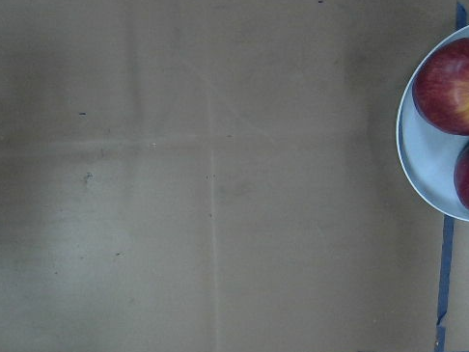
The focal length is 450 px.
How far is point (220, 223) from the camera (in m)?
0.439
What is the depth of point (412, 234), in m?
0.439
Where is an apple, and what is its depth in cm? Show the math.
Pixel: (451, 84)
Endpoints: (450, 42), (450, 132)
Span in pixels = 132 - 42 = 90 px
Real span ~ 7.2 cm
Distance = focal length * real span / span in pixels = 450 * 7.2 / 90 = 36.0 cm
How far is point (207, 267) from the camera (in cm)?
44.8
